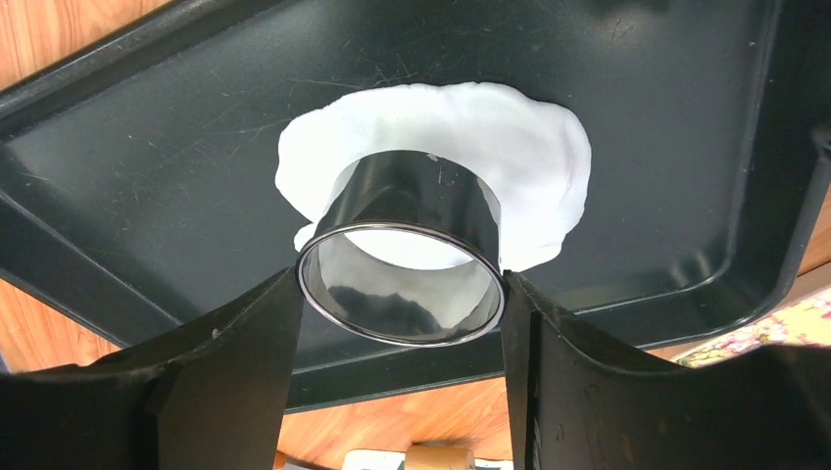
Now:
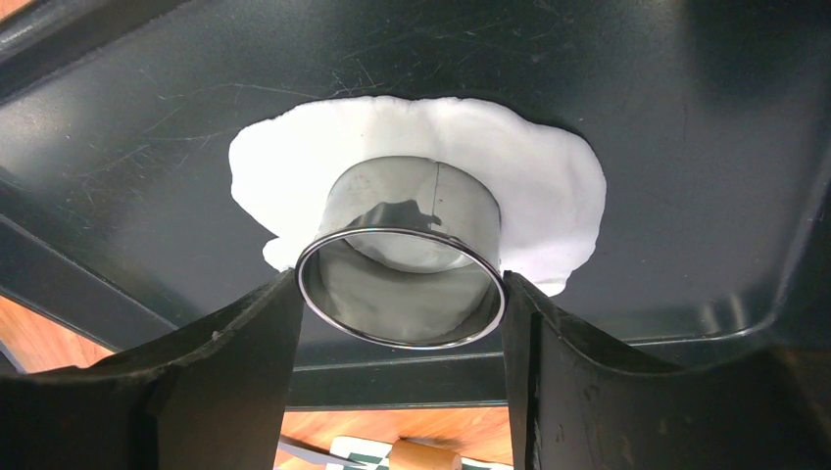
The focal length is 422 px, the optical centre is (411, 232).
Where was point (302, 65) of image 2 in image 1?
[351, 60]
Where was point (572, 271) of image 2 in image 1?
[566, 234]
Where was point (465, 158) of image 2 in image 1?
[480, 133]
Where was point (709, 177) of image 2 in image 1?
[668, 139]
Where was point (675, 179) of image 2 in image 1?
[643, 143]
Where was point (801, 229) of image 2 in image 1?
[739, 180]
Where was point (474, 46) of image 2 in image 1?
[489, 40]
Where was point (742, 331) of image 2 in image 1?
[707, 279]
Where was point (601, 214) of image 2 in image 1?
[587, 179]
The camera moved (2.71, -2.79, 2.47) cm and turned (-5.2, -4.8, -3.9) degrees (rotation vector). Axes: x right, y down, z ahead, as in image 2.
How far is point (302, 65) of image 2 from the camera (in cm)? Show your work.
Same point in image 1: (351, 60)
Lens distortion: small
With the camera's turn undone = (351, 60) rotated by (5.2, 4.8, 3.9) degrees = (398, 12)
Shift in x = 398 - 302 = 96 px
Pixels from centre = 398 - 411 = -13 px
Depth = (focal length · move right - pixels from centre · move ahead) / shift = (422 · 2.71 - (-13) · 2.47) / 96 = (1143.62 - (-32.11)) / 96 = 1175.73 / 96 = 12.2 cm
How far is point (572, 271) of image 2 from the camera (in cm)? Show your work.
Same point in image 1: (566, 234)
Lens distortion: small
With the camera's turn undone = (566, 234) rotated by (5.2, 4.8, 3.9) degrees = (609, 207)
Shift in y = 207 - 271 = -64 px
Pixels from centre = 207 - 232 = -25 px
Depth = (focal length · move down - pixels from centre · move ahead) / shift = (422 · (-2.79) - (-25) · 2.47) / (-64) = (-1177.38 - (-61.75)) / (-64) = -1115.63 / (-64) = 17.4 cm
